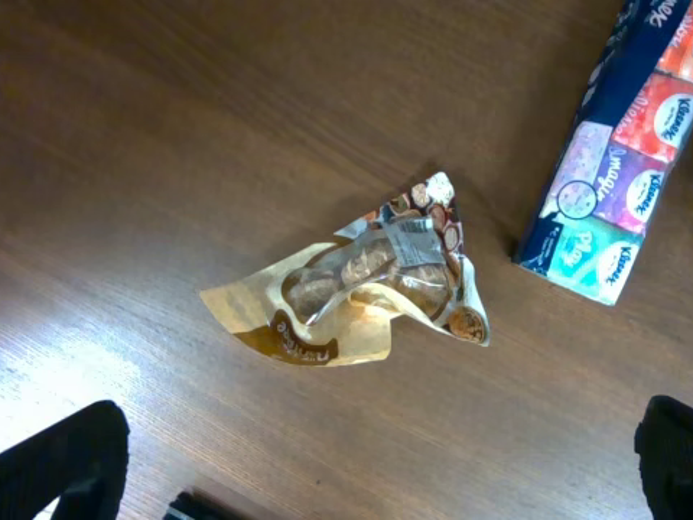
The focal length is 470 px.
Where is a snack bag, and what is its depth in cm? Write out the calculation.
Location: (311, 309)
Edge pixels: (270, 356), (466, 257)
Apparent span = √((466 - 270)² + (356 - 257)²) = 220 px
Actual span ≈ 16.3 cm
Distance = focal length × actual span / apparent span = 470 × 16.3 / 220 = 34.8 cm
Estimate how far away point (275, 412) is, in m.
0.407
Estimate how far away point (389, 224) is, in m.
0.377
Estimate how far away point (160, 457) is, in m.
0.417
